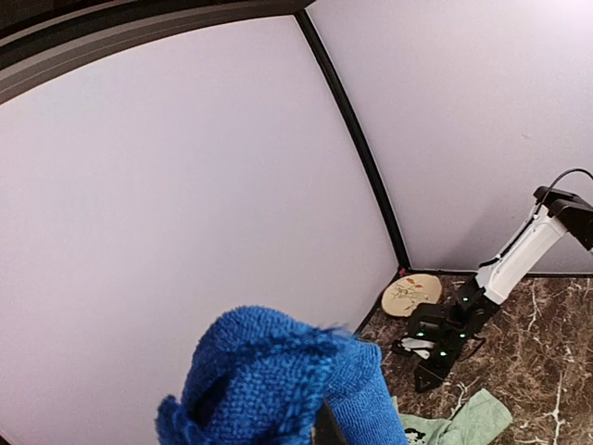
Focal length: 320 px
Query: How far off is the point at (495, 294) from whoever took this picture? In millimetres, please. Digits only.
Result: 452
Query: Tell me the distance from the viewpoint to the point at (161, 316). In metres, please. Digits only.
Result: 0.573
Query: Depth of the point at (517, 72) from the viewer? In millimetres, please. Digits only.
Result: 559
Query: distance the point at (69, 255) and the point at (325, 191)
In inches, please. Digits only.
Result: 26.1
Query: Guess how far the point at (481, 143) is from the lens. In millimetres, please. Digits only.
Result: 724
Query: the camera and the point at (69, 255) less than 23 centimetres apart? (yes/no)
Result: No
